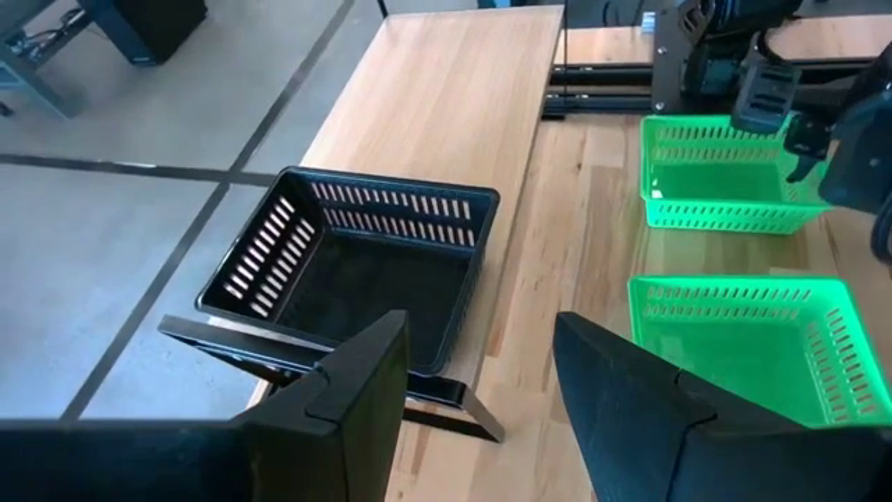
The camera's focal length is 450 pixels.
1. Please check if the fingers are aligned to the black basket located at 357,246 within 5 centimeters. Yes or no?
no
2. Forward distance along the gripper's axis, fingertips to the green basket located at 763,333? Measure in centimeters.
Around 23.0 centimeters to go.
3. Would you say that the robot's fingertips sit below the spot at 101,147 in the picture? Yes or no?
Yes.
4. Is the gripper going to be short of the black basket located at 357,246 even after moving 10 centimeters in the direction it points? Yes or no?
yes
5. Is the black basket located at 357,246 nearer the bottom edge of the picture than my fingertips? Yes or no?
No.
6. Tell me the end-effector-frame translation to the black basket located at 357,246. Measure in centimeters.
The gripper should go 7.6 centimeters to the left, 4.8 centimeters down and 20.8 centimeters forward.
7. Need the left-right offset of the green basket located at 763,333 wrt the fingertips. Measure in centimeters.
Something like 24.9 centimeters to the right.
